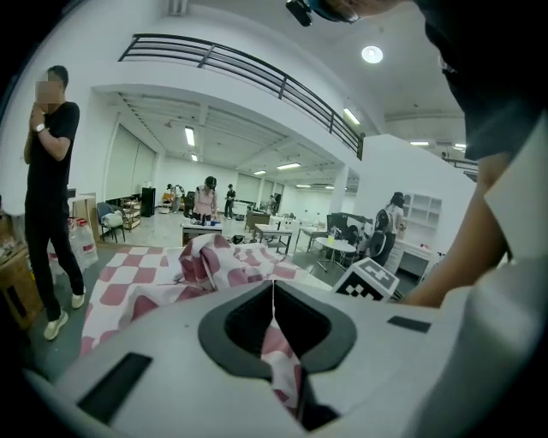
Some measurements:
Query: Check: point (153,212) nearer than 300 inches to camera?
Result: yes
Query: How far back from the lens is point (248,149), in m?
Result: 3.892
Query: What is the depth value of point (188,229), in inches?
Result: 65.2
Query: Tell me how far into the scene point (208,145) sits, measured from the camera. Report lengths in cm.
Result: 373.4
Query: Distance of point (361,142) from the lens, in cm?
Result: 331.1
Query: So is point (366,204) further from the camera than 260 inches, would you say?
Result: no
